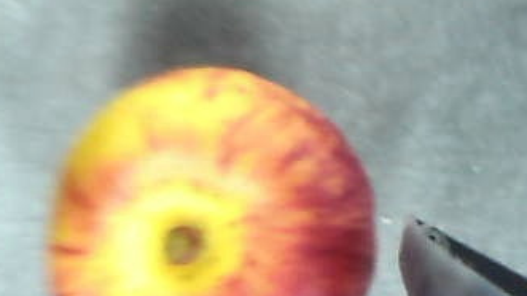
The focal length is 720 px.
**Question:** am I lined up on the apple to within 2 cm
A: Yes B: No
**Answer:** A: Yes

